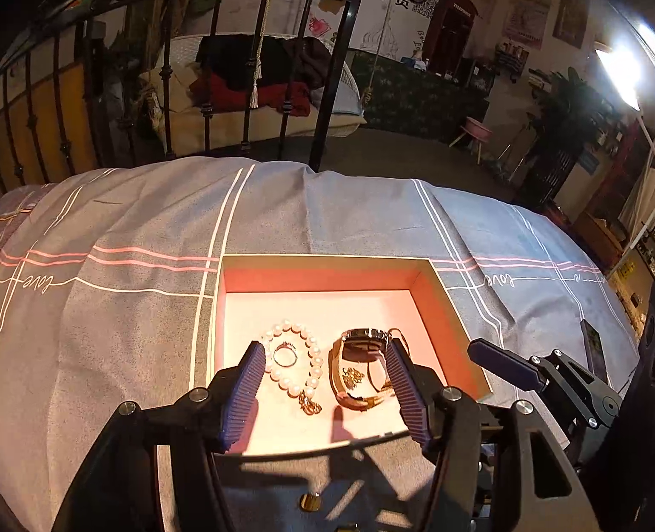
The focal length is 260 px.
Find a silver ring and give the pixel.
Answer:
[285,357]

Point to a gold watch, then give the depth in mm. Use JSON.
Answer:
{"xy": [361, 369], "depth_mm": 206}

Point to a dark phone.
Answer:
(593,348)

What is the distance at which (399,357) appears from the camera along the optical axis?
99 mm

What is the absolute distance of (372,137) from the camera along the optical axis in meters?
2.01

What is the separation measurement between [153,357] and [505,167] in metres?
3.20

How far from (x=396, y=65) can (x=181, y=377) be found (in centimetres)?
254.3

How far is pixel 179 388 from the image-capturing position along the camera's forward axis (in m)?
0.16

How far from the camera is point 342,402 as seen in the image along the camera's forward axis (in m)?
0.18

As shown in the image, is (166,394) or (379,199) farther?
(379,199)

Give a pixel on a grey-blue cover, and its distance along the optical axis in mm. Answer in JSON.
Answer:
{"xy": [136, 331], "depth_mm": 171}

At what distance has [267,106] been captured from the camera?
3.445 ft

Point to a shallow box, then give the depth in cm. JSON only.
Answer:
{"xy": [429, 297], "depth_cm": 24.4}

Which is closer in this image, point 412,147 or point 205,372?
point 205,372

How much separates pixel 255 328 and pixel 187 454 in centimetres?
16.6

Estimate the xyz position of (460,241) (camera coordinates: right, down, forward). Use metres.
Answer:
(0.199, -0.038, 0.356)

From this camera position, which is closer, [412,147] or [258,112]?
[258,112]

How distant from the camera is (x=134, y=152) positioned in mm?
525

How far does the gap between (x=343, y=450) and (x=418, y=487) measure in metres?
0.07

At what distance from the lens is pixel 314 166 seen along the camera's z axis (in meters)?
0.82

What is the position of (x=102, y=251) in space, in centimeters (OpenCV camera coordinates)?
(-24.0, -1.8, 20.1)

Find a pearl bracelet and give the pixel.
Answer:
[312, 360]

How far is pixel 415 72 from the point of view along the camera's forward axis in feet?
5.99
